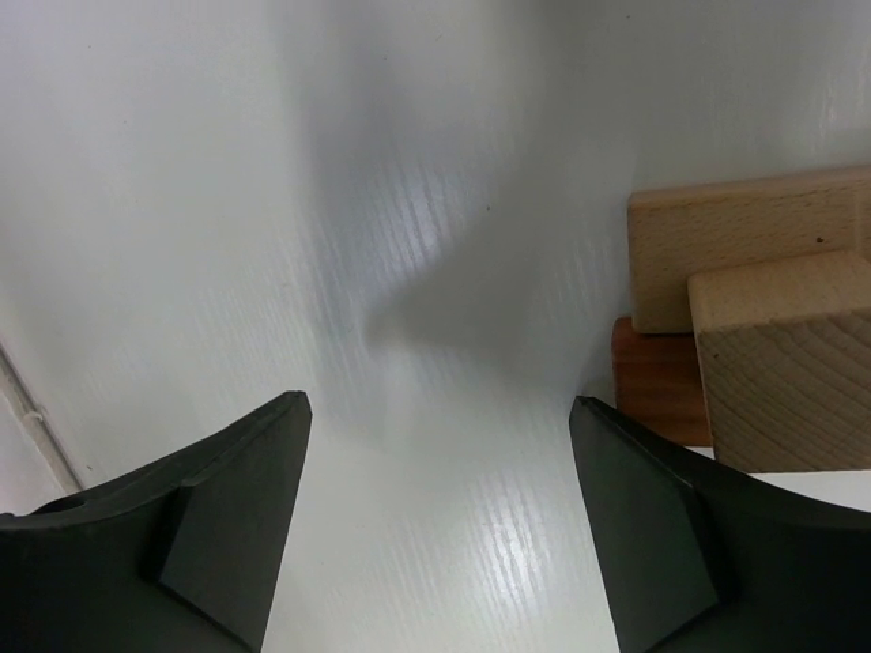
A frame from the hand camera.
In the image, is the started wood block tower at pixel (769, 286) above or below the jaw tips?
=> Above
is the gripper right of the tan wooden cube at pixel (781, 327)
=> No
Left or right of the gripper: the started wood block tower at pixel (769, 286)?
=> right
